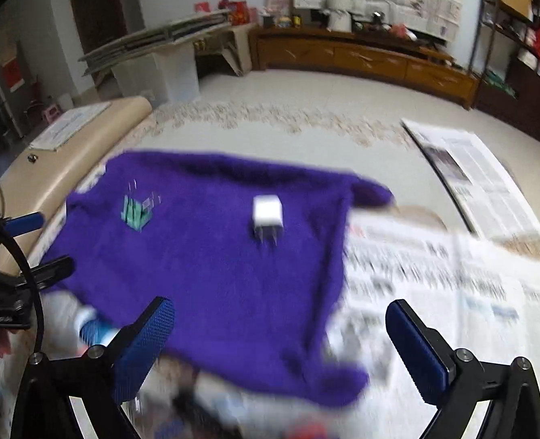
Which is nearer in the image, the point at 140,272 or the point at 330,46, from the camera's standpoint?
the point at 140,272

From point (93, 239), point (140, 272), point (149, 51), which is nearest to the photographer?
point (140, 272)

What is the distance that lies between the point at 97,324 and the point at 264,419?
0.16 metres

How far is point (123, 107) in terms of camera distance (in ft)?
1.48

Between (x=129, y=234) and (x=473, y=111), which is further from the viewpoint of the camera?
(x=473, y=111)

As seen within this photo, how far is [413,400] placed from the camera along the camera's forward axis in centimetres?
13.6

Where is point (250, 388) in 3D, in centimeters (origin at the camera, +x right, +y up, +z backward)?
(-1.4, -11.0, -13.6)

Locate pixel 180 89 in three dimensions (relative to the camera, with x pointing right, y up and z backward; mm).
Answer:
(-581, 833, -1373)

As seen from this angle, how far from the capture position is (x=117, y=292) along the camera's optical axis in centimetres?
21.5

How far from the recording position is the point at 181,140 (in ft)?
1.29

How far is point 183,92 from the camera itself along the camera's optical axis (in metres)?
1.41

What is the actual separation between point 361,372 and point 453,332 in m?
0.10

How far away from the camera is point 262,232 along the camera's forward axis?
0.24m

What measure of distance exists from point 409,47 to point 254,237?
190.0cm

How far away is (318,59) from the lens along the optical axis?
1595 millimetres

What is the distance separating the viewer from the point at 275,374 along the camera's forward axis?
14.0 cm

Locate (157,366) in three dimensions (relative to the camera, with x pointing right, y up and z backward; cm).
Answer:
(-9.9, -12.6, -17.3)

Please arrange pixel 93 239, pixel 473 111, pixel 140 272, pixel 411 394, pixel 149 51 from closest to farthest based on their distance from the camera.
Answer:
pixel 411 394 → pixel 140 272 → pixel 93 239 → pixel 149 51 → pixel 473 111

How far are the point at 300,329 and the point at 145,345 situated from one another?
13.3cm

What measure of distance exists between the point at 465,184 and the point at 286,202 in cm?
26.5

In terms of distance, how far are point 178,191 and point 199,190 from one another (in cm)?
2.9

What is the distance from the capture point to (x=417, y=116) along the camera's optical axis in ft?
4.03

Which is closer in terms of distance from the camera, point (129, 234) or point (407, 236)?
point (407, 236)
